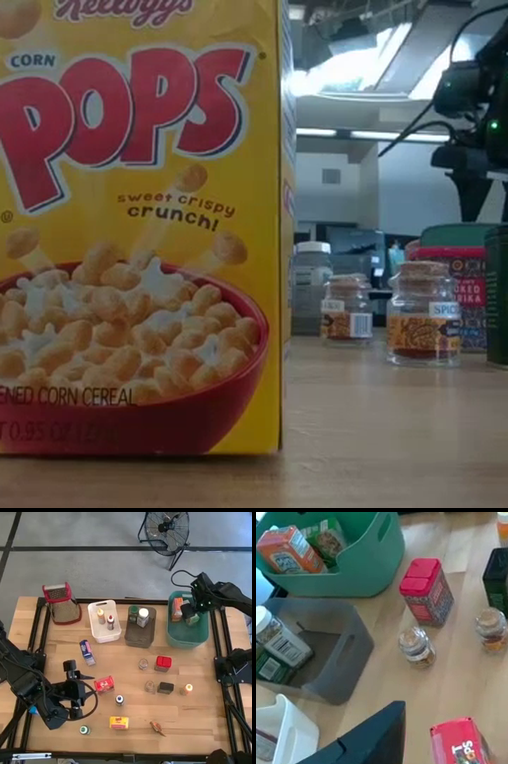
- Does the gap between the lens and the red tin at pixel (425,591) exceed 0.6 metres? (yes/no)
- no
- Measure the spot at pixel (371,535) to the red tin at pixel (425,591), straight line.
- Roughly 0.145 metres.
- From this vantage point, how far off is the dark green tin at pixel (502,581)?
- It's 0.383 metres away.
